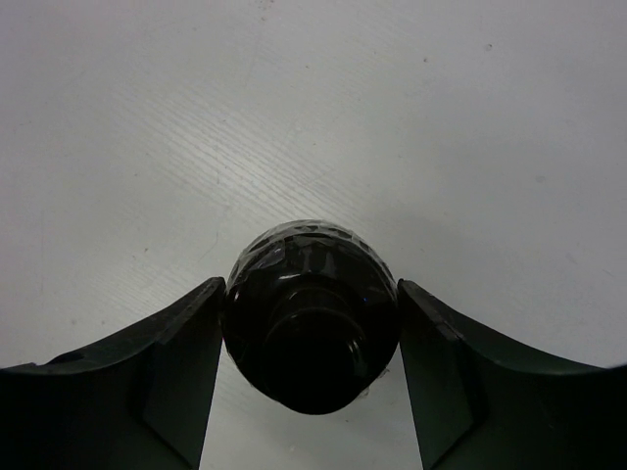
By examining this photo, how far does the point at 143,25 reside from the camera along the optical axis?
0.740 feet

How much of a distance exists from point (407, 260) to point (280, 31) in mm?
154

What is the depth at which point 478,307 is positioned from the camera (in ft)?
0.73

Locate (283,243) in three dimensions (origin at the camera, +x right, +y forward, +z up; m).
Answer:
(-0.009, 0.134, -0.003)

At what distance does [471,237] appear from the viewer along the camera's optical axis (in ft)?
0.74

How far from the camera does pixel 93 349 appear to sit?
0.268 feet

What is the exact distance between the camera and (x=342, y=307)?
112 millimetres

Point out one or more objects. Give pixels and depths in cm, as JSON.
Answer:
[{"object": "condiment bottle", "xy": [310, 333], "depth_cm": 10.6}]

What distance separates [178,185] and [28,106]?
0.10m

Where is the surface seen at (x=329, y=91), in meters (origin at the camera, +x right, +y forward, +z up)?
(0.011, 0.226, 0.083)

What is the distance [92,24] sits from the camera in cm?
22.6

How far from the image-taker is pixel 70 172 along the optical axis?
0.735 feet

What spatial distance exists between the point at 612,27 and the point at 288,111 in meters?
0.20

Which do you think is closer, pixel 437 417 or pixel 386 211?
pixel 437 417

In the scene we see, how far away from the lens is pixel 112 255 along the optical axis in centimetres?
22.3

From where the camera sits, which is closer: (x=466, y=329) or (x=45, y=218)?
(x=466, y=329)

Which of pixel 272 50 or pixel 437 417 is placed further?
pixel 272 50

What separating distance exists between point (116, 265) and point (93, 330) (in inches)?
1.57
